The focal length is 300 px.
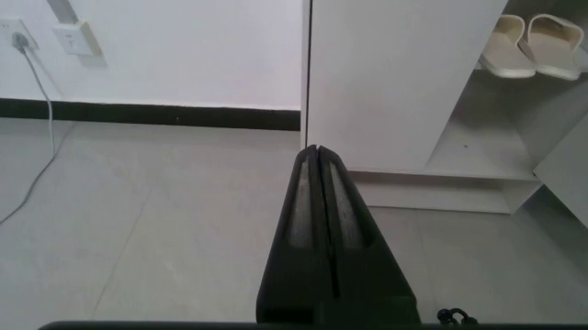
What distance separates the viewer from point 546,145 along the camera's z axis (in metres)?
0.631

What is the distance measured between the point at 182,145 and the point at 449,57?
0.734 meters

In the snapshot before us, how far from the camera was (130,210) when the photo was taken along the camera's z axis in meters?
0.773

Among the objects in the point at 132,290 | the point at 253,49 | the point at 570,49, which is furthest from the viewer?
the point at 253,49

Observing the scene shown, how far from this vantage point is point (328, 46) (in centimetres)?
45.4

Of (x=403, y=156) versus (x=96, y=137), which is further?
(x=96, y=137)

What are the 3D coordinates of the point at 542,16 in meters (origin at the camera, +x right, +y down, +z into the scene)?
(0.469, -0.284, 0.541)

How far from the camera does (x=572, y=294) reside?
63.7cm

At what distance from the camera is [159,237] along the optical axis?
724 mm

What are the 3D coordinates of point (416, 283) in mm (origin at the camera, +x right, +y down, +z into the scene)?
(282, 255, 655)

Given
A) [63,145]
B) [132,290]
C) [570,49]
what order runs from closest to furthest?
1. [570,49]
2. [132,290]
3. [63,145]

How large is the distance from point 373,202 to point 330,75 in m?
0.384

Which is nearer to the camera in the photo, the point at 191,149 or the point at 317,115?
the point at 317,115

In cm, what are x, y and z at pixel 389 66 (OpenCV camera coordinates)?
(15.9, -16.4, 47.4)

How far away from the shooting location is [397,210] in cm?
77.4

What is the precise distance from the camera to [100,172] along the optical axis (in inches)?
33.44

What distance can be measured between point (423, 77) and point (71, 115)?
104.1 cm

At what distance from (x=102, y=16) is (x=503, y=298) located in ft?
3.767

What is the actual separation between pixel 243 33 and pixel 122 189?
1.729 ft

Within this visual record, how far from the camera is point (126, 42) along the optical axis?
0.782 metres

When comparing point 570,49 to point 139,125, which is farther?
point 139,125

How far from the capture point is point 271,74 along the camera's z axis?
0.818 m

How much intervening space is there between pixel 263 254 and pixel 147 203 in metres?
0.341
